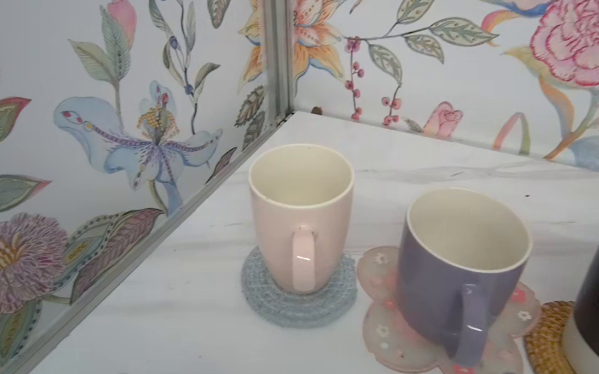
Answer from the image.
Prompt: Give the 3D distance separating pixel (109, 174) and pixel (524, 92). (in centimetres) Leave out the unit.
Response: 54.3

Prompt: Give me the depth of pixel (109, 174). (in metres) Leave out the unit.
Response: 0.396

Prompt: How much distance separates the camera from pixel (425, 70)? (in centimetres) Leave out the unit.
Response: 55.4

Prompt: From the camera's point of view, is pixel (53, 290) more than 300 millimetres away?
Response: Yes

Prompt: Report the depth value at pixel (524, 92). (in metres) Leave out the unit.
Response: 0.511

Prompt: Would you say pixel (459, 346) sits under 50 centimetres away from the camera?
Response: Yes

